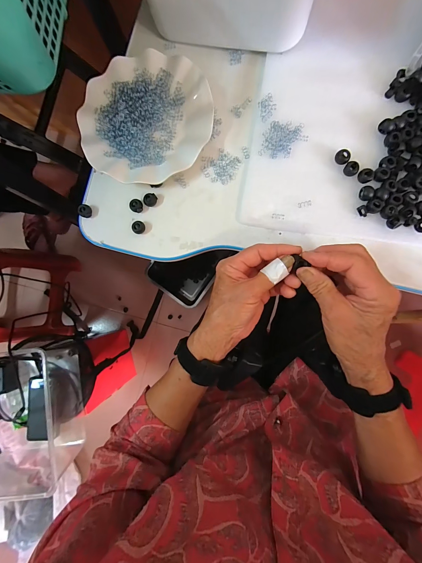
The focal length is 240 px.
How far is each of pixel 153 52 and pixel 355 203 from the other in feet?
1.124

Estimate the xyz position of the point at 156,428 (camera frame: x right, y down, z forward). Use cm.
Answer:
(-6.5, 17.7, 29.5)

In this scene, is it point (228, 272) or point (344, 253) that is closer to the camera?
point (344, 253)

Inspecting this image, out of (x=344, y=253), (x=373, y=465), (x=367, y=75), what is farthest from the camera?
(x=367, y=75)

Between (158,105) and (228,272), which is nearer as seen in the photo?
(228,272)

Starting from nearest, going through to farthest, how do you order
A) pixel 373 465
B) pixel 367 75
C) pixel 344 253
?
pixel 344 253
pixel 373 465
pixel 367 75

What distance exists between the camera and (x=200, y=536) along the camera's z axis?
7.39 inches

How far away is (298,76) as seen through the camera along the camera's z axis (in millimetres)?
330

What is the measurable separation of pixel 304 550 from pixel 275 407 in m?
0.145

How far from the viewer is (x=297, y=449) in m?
0.323

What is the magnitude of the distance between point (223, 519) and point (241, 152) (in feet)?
1.325

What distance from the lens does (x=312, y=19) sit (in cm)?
32.7

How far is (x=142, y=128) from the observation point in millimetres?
341

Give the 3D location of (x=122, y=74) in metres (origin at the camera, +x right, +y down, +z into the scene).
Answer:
(-0.125, -0.294, 0.346)

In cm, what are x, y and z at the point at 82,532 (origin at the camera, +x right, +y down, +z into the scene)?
(-10.6, 20.6, 20.0)

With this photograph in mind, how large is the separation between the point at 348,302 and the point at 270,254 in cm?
9.1

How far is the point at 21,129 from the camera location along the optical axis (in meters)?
0.405

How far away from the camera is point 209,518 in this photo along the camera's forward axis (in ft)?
0.673

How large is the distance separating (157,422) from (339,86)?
1.617 feet

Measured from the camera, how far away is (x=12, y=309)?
1.083m

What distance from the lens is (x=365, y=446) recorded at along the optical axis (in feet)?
0.897

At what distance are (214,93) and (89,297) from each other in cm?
88.2

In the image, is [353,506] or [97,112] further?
[97,112]
